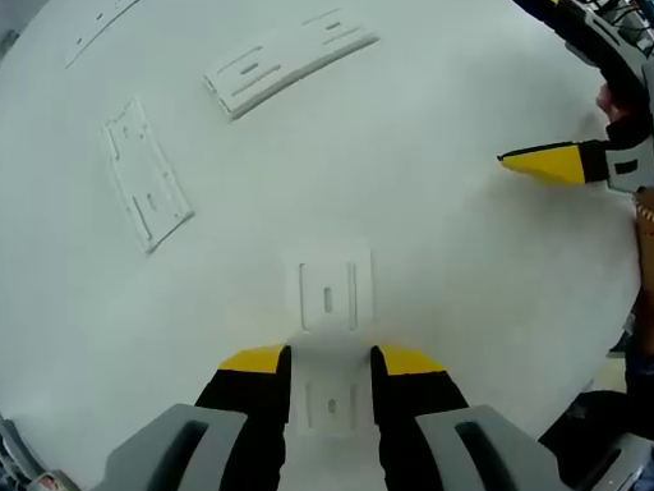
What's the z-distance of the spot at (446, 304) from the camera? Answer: around 12.3 cm
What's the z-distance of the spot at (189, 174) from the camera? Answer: around 12.5 cm
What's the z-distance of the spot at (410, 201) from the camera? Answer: around 12.4 cm
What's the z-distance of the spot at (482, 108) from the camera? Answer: around 12.5 cm
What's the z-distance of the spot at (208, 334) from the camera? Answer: around 12.4 cm
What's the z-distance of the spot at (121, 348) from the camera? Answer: around 12.4 cm
